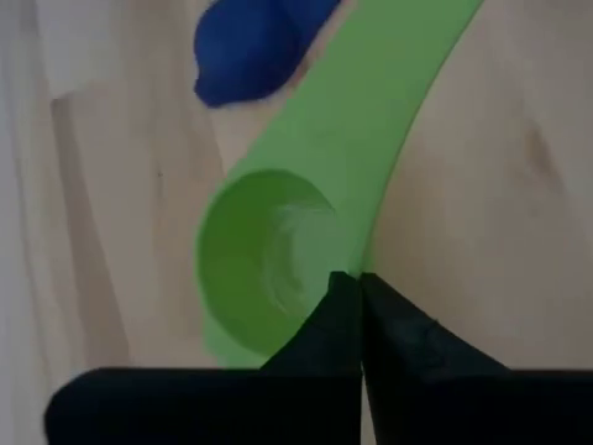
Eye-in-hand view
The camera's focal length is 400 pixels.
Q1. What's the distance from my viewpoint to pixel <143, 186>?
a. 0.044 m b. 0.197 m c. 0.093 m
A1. b

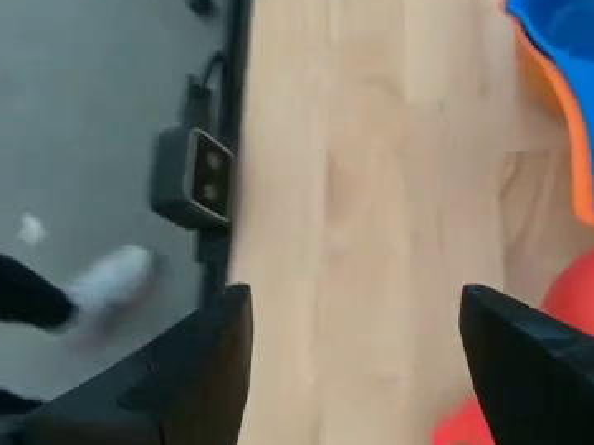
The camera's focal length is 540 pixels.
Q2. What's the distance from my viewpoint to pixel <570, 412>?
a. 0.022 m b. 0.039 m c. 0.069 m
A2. c

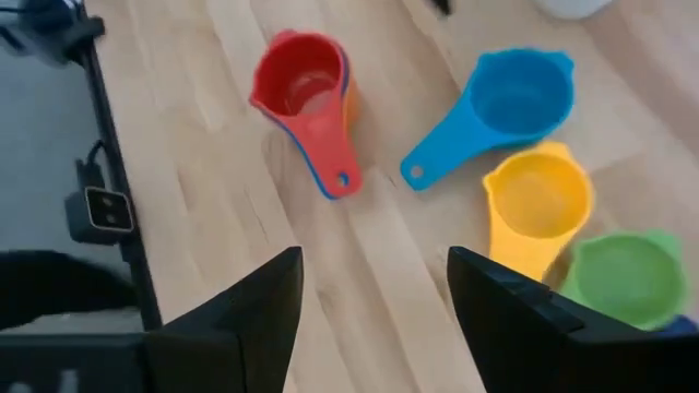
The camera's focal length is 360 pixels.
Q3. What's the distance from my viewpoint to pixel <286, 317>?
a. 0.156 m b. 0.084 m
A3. b

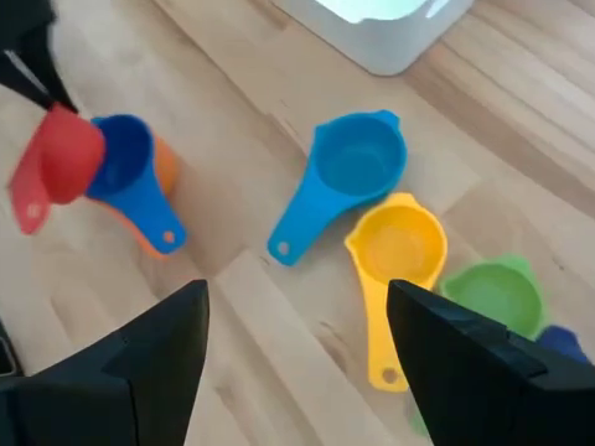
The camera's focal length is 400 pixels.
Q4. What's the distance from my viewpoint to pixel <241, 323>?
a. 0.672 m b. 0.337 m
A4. b

